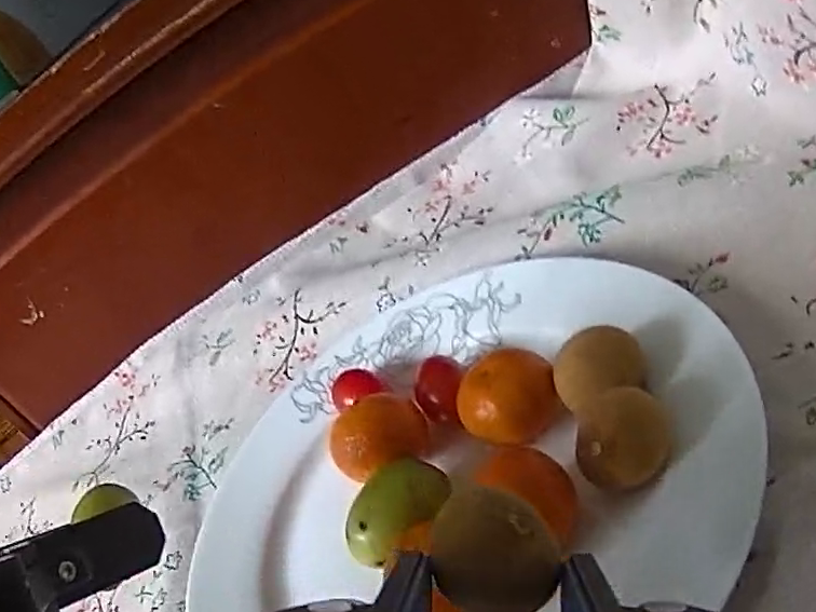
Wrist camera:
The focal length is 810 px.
**Question:** To crop this photo so the dull yellow-brown fruit at column 624, row 424 is cut out but the dark red tomato at column 438, row 376 stays in, which side should be trimmed: right or left?
[A] left
[B] right
**Answer:** B

**Question:** Looking from the camera, where would a wedge on the dark red tomato at column 438, row 376 stop it from drifting sideways into the dull yellow-brown fruit at column 624, row 424, right or left?
[A] left
[B] right
**Answer:** B

